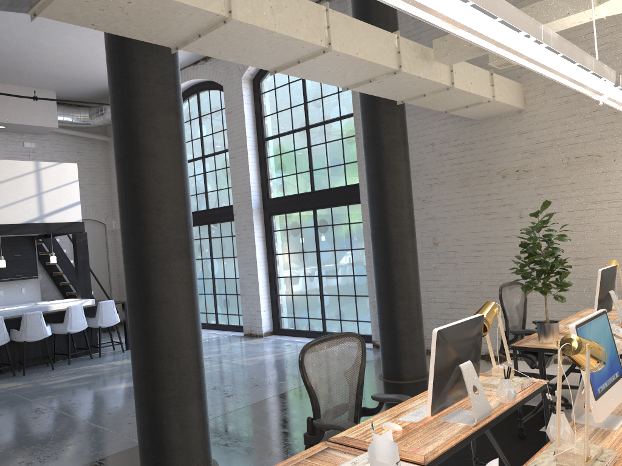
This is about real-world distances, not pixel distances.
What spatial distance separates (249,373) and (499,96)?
14.9 ft

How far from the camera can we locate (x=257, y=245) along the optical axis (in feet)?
32.2

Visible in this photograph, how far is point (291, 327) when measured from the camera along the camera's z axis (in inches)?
383

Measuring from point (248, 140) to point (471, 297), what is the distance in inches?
197

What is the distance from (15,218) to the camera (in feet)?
30.5

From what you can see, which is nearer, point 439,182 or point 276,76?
point 439,182

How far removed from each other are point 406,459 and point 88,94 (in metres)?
12.1

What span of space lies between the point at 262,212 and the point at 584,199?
220 inches

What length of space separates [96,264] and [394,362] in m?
9.40

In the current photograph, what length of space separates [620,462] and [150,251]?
3006mm

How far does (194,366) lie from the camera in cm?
393

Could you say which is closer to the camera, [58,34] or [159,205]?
[159,205]

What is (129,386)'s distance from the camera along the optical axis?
6.93 meters

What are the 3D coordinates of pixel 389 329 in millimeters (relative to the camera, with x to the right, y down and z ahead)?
(893, 999, 6117)

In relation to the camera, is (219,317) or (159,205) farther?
(219,317)

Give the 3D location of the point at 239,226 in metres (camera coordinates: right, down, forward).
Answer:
(-1.33, -0.29, 10.06)

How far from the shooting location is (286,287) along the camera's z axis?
32.0 feet

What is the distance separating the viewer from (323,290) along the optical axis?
30.0 feet

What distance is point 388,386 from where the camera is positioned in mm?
5937

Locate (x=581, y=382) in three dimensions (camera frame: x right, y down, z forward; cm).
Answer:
(123, 64, 246)

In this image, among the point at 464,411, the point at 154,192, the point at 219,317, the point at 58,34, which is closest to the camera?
the point at 464,411

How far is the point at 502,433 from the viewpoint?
169 inches

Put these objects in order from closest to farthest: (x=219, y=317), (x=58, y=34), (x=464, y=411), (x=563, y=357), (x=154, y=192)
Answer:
1. (x=464, y=411)
2. (x=154, y=192)
3. (x=563, y=357)
4. (x=58, y=34)
5. (x=219, y=317)
